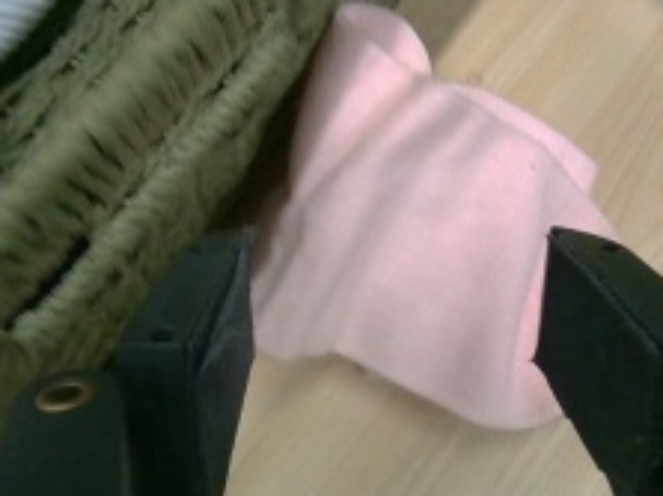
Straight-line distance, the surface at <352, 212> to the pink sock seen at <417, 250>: 0.023 metres.
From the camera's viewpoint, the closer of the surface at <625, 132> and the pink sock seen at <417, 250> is the pink sock seen at <417, 250>.
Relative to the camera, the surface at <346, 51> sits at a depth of 0.178 metres.
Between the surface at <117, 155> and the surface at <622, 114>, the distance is 0.210 metres.
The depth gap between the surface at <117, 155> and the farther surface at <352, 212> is 0.109 metres.
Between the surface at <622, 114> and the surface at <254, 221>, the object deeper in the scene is the surface at <622, 114>.
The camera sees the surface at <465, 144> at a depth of 0.195 metres.
